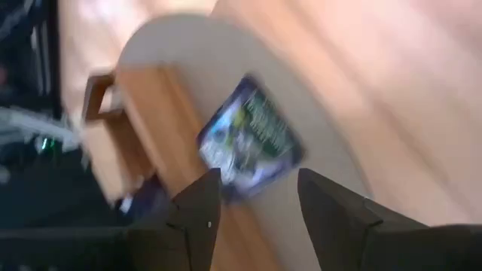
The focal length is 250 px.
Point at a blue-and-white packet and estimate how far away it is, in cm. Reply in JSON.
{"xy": [252, 139], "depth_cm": 16.4}
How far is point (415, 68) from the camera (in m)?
0.099
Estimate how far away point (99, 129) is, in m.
0.412
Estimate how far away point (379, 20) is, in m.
0.103
